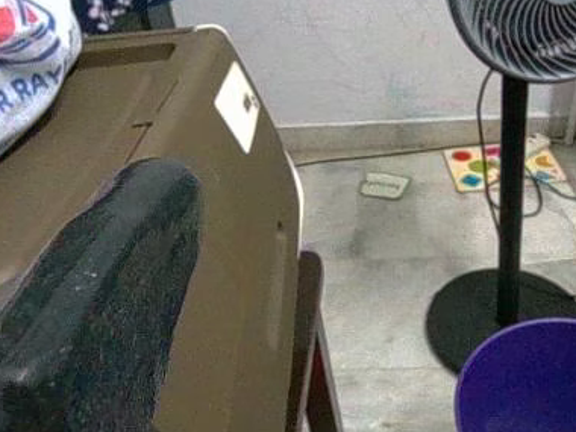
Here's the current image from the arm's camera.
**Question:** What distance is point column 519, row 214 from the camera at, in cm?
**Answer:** 97.0

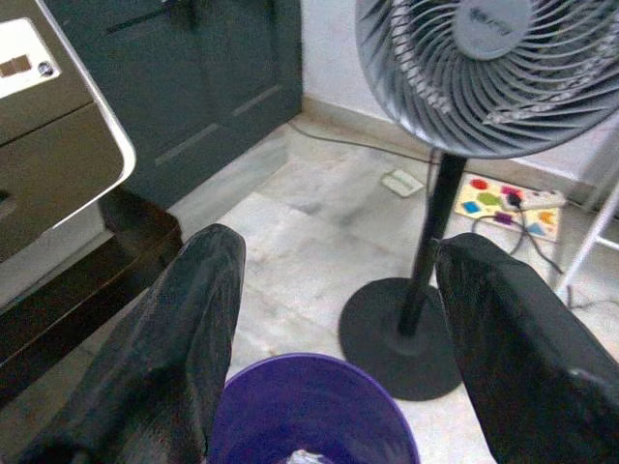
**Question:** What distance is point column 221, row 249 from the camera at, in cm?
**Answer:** 8.3

